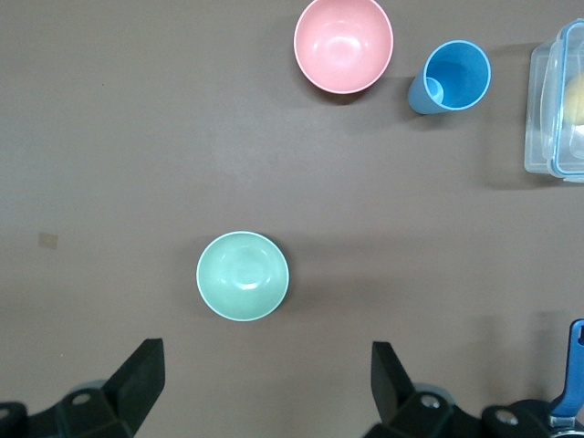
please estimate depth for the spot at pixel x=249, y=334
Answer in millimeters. Around 584 millimeters.
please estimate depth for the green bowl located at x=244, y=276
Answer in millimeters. Around 564 millimeters.
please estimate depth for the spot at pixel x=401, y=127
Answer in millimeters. Around 543 millimeters.
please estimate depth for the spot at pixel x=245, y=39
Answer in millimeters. Around 528 millimeters.
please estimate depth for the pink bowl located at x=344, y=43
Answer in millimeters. Around 515 millimeters.
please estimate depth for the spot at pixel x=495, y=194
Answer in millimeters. Around 555 millimeters.
